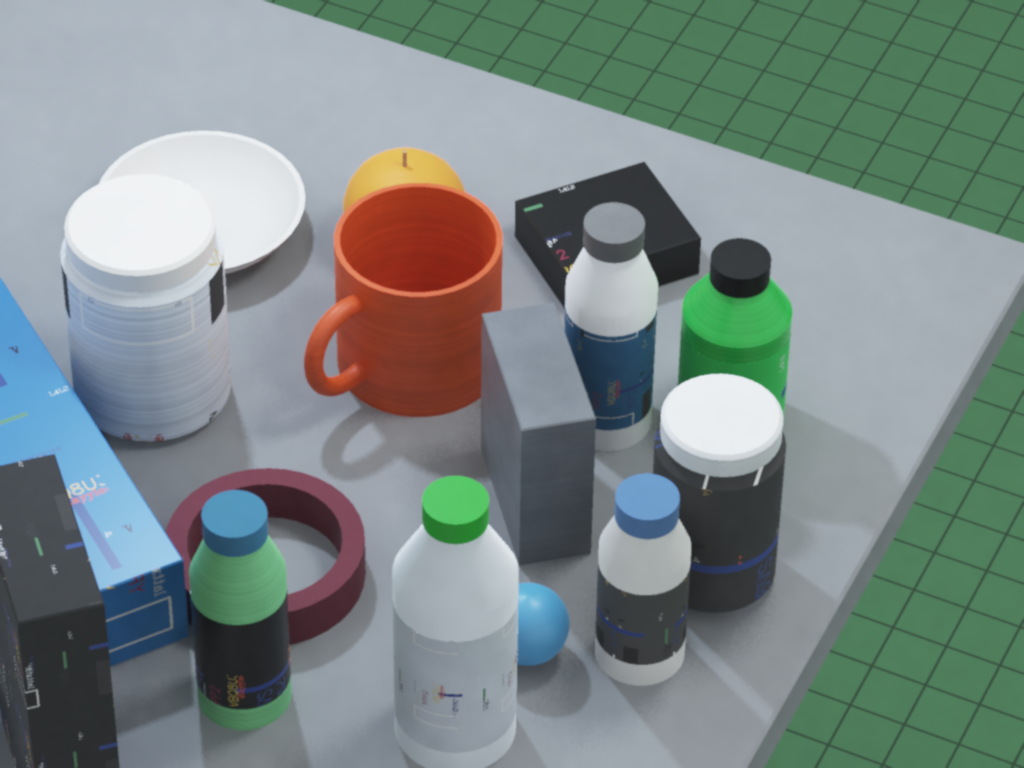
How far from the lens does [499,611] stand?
5.766ft

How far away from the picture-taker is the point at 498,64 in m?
3.291

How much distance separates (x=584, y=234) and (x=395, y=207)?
0.459 feet

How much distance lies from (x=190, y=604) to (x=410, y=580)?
168mm

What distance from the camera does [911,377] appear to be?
2018 millimetres

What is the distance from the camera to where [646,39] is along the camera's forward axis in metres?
3.317

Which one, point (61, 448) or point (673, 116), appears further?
point (673, 116)

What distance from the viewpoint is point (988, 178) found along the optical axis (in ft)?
10.479

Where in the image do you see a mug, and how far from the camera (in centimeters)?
[410, 330], 195.0 centimeters

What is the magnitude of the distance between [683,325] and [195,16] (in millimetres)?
430

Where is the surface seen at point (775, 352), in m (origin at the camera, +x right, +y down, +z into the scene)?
(0.131, -0.016, 1.931)

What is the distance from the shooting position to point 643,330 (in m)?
1.926

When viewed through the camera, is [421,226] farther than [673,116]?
No

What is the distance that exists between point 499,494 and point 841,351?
0.696 ft

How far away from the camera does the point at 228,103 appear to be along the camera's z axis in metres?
2.168

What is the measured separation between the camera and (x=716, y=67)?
3.292 meters

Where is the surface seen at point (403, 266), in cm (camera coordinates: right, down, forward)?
(-5.7, -6.1, 203.0)

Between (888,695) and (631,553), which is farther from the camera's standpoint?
(888,695)
